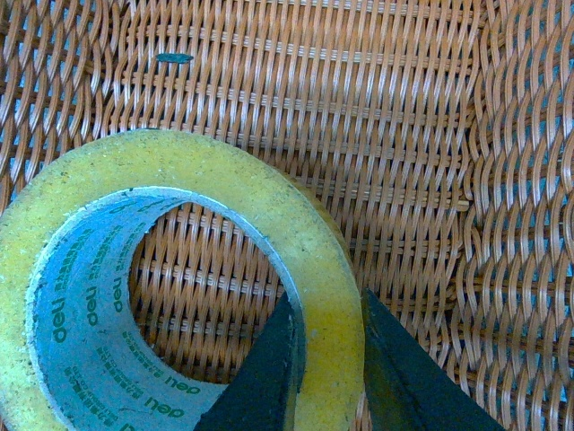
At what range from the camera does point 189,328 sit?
148mm

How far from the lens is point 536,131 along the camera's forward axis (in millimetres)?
132

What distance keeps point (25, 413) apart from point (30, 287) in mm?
32

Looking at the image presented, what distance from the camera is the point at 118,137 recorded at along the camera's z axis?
91mm

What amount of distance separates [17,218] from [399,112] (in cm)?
14.5

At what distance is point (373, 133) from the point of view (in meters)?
0.157

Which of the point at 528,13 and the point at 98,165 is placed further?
the point at 528,13

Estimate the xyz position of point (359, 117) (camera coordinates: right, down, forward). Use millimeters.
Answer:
(32, -45, 158)

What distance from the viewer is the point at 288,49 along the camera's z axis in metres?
0.162

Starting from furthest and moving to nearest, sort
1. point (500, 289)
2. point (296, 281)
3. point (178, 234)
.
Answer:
point (178, 234) > point (500, 289) > point (296, 281)

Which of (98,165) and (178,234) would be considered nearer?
(98,165)

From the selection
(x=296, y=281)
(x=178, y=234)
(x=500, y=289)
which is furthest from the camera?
(x=178, y=234)

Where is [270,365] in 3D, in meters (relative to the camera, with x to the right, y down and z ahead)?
(-0.003, 0.028, 0.069)

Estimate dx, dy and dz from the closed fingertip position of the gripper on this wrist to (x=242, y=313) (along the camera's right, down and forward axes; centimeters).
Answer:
(-2.7, 1.7, 4.9)

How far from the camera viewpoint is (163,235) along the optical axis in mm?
155

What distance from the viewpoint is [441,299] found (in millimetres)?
150

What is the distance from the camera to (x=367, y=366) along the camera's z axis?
3.52 inches

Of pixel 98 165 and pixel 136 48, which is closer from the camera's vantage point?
pixel 98 165

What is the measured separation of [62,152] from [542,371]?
20.2 cm

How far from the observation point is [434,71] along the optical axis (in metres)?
0.160

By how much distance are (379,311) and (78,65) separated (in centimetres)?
15.9

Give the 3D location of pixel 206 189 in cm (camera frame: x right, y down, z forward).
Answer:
(-2.0, -0.8, 9.0)

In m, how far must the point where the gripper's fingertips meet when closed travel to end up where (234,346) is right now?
0.063

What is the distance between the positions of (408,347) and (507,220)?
92mm

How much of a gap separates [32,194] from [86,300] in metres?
0.042

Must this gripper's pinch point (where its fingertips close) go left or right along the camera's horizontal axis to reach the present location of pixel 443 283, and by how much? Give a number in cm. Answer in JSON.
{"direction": "right", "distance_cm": 5.8}

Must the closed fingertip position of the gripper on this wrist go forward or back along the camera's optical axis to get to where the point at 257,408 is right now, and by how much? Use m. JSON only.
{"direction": "back", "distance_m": 0.041}
